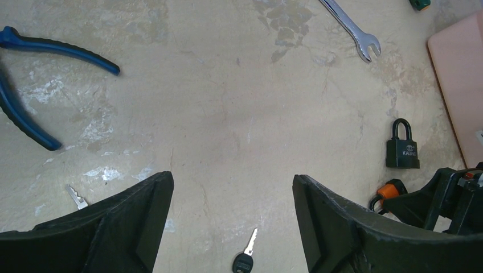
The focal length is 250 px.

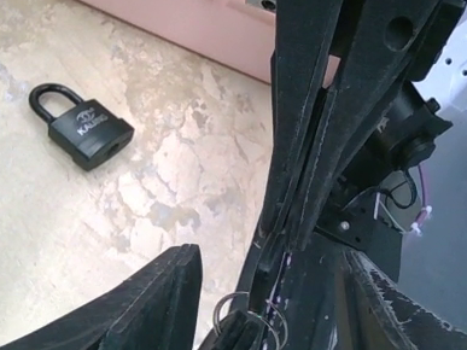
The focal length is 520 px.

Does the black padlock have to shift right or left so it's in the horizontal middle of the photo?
right
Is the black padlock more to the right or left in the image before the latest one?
right
